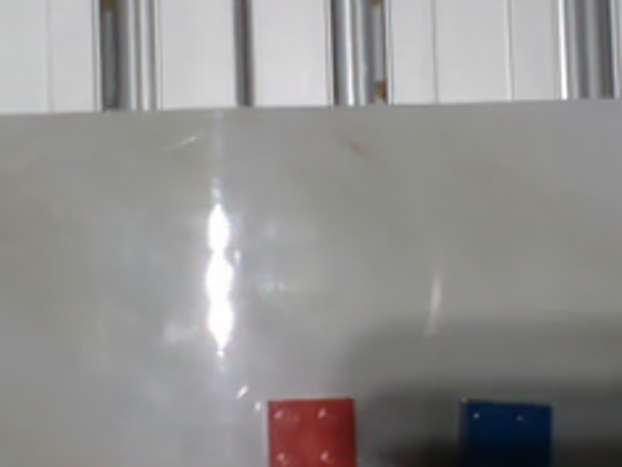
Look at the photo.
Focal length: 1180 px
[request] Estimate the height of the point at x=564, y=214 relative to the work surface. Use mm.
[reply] 0
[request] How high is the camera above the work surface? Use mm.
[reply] 229
